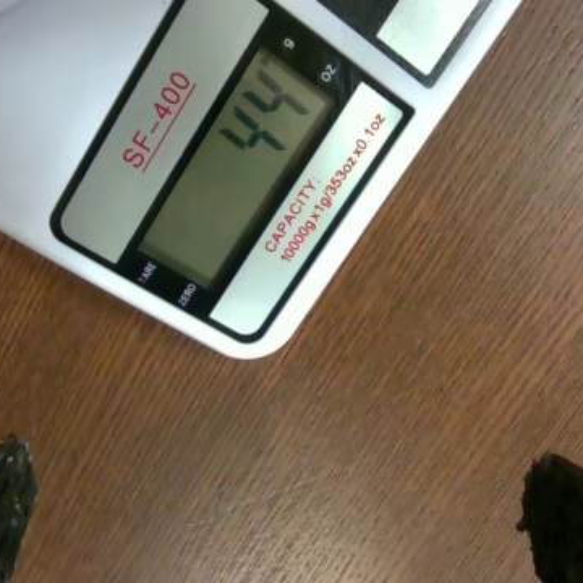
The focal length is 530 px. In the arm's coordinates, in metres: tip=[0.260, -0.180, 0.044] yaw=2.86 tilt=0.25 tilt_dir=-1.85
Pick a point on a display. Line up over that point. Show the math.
Display: pixel (264, 130)
Going straight down, the gripper lands at: (287, 372)
Gap right in the image ≈ -0.005 m
Gap up in the image ≈ 0.064 m
Image right, in the arm's axes = (cos(yaw), sin(yaw)) = (cos(2.86), sin(2.86)) = (-0.961, 0.278)
Image up, in the arm's axes = (-sin(yaw), cos(yaw)) = (-0.278, -0.961)
Move = gap right · image right + gap up · image up = -0.005 · (-0.961, 0.278) + 0.064 · (-0.278, -0.961) = (-0.013, -0.063) m
Goal = tip + move = (0.260, -0.180) + (-0.013, -0.063) = (0.247, -0.243) m
Distance to move = √((-0.013)² + (-0.063)²) = 0.064 m
Lined up before the move (within 0.02 m)? 0.064 ≥ 0.02, so no
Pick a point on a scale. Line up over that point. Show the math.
Scale: pixel (178, 138)
Going straight down, the gripper lands at: (287, 372)
Gap right in the image ≈ -0.024 m
Gap up in the image ≈ 0.062 m
Image right, in the arm's axes = (cos(yaw), sin(yaw)) = (cos(2.86), sin(2.86)) = (-0.961, 0.278)
Image up, in the arm's axes = (-sin(yaw), cos(yaw)) = (-0.278, -0.961)
Move = gap right · image right + gap up · image up = -0.024 · (-0.961, 0.278) + 0.062 · (-0.278, -0.961) = (0.006, -0.066) m
Goal = tip + move = (0.260, -0.180) + (0.006, -0.066) = (0.266, -0.246) m
Distance to move = √(0.006² + (-0.066)²) = 0.066 m
Lined up before the move (within 0.02 m)? 0.066 ≥ 0.02, so no
